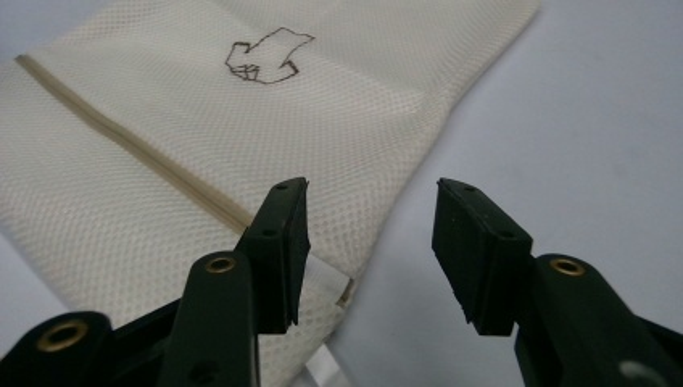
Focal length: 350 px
The range from the camera to the point at [147, 144] is 20.5cm.
The Euclidean distance from the point at [224, 284] to the point at [430, 131] measures 16.7cm.
The image puts the point at [524, 145] at a depth of 20.5cm.
From the lens, the point at [447, 203] is about 9.6cm away.
